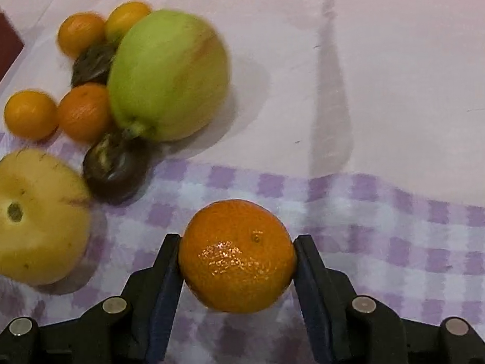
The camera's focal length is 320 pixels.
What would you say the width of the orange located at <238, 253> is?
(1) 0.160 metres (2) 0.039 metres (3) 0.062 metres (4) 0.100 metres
2
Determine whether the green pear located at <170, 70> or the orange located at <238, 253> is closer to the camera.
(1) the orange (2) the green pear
1
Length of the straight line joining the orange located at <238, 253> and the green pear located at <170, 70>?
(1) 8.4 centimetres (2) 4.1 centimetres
1
